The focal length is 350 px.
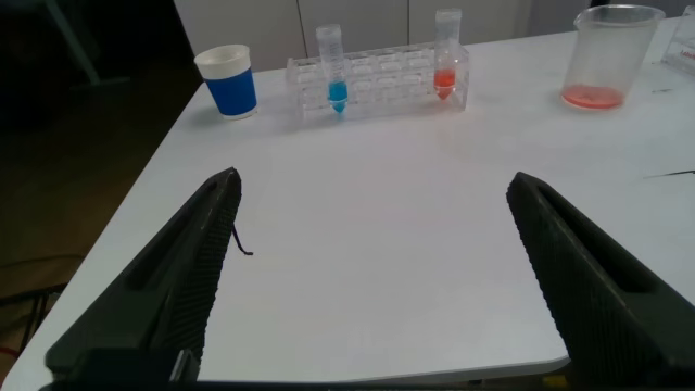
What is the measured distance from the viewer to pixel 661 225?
0.298m

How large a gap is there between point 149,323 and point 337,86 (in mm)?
436

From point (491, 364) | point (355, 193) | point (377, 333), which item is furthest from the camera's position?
point (355, 193)

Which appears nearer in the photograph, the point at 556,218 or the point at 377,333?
the point at 556,218

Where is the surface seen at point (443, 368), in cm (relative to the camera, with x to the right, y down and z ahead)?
(6.8, 11.6, 23.3)

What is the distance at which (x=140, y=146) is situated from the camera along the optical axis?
2130 millimetres

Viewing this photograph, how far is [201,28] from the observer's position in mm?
1184

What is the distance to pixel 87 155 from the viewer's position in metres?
2.127

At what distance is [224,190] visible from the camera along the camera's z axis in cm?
10.5

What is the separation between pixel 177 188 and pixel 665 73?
680 mm

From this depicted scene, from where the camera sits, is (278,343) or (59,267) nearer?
(278,343)

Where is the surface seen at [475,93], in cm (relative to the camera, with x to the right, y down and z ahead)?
(19.5, -14.5, 50.7)

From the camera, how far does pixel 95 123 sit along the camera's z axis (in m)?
2.456

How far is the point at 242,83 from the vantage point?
0.503 meters

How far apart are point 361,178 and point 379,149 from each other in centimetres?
5.9

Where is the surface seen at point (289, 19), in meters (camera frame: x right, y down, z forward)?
(-0.188, -0.637, 1.270)

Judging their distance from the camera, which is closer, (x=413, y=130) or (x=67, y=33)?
(x=413, y=130)

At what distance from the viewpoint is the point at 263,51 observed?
130.4 cm

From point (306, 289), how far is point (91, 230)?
170.8 centimetres

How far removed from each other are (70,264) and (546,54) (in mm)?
1771

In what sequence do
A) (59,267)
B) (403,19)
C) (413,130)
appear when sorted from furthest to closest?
1. (59,267)
2. (403,19)
3. (413,130)

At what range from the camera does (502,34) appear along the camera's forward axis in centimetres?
111.3

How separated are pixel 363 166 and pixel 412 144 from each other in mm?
71
